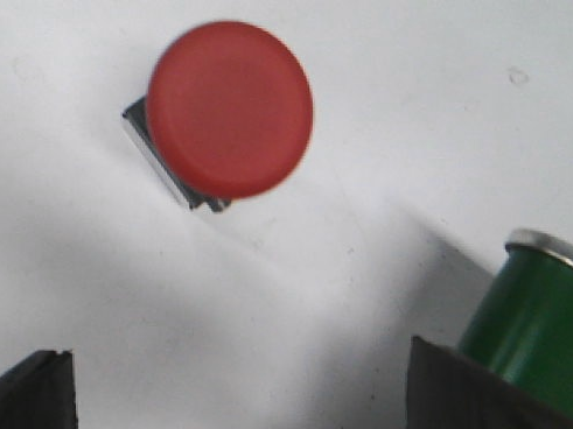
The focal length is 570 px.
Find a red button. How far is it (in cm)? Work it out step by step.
Position in the image: (229, 93)
Endpoints: (168, 48), (291, 171)
Span in the image = √((291 − 168)² + (171 − 48)²) = 174 px
Actual span ≈ 3.8 cm
Distance from the camera = focal length × actual span / span in the image = 570 × 3.8 / 174 = 12.4 cm
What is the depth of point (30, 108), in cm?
18.7
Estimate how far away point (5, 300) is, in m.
0.189
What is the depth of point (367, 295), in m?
0.220
